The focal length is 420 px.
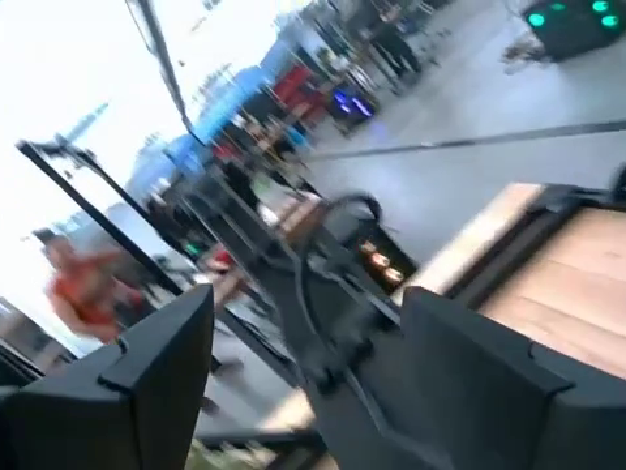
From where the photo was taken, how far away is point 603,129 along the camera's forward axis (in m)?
2.34

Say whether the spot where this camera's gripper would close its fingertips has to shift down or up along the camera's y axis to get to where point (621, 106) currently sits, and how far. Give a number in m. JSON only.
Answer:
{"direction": "up", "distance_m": 0.694}

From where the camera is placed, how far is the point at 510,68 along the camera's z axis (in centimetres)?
402.0

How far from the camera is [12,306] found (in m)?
3.31

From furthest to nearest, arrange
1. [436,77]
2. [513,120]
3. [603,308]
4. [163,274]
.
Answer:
[436,77]
[513,120]
[163,274]
[603,308]

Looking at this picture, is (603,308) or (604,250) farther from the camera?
(604,250)

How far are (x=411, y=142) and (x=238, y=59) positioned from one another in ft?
7.06

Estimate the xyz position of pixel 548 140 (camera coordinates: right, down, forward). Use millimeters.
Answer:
(1386, -561, 2632)

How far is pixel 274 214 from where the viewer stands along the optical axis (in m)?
2.11

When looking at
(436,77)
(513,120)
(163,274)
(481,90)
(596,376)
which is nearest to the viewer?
(596,376)

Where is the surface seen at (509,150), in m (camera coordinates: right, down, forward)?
(1.268, -0.549, 2.873)

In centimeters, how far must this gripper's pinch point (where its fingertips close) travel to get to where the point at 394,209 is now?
348.0

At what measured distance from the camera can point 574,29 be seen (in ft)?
10.30

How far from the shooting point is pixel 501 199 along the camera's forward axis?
2.637 ft

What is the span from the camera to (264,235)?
1.175 feet

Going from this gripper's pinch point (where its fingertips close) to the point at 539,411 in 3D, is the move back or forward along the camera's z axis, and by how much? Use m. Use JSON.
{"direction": "back", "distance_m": 0.046}

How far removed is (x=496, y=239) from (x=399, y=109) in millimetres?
5321

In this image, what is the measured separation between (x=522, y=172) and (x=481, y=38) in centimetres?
363.8

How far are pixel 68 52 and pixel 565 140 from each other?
3794 mm

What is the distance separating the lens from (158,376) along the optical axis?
0.07 metres

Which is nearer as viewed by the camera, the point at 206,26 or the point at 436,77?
the point at 206,26

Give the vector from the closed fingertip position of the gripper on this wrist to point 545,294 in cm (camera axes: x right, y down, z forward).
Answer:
(29.7, 5.8, 46.1)

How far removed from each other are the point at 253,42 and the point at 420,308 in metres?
5.24

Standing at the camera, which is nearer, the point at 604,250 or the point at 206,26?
the point at 604,250

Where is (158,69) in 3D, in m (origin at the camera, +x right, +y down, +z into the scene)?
(-1.579, -1.685, 4.168)

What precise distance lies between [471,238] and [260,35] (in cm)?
473.2

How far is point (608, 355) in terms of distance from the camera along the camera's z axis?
0.45 meters
